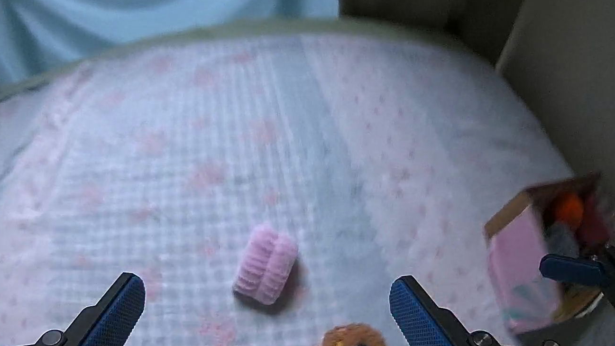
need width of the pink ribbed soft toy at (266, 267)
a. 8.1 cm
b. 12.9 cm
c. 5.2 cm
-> c. 5.2 cm
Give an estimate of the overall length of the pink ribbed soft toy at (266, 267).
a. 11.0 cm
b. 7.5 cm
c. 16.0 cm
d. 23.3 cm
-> b. 7.5 cm
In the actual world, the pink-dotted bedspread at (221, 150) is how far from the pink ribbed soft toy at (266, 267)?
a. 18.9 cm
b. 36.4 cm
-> a. 18.9 cm
